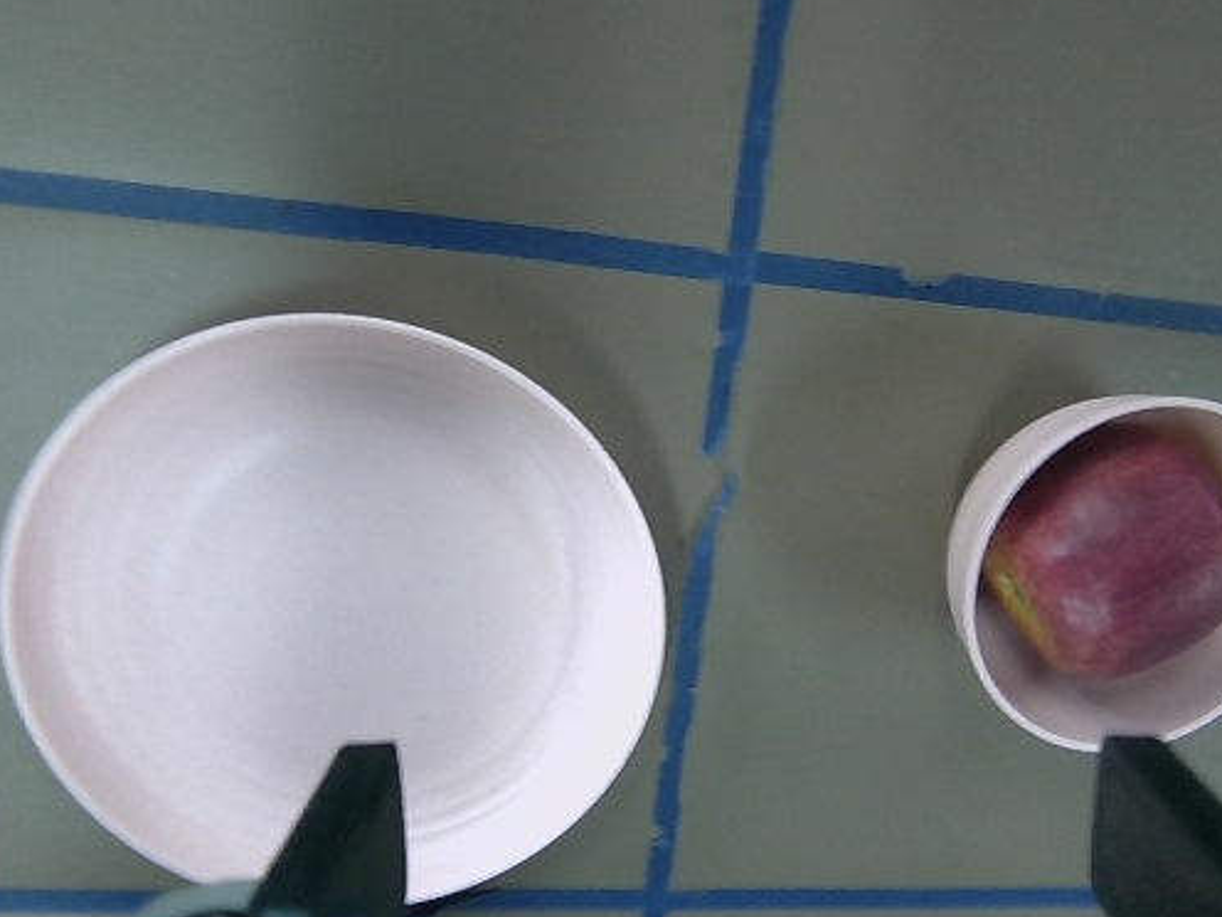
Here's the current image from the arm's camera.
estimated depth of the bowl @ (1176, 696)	39 centimeters.
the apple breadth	8 centimeters.
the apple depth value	36 centimeters.
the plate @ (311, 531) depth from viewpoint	37 centimeters.
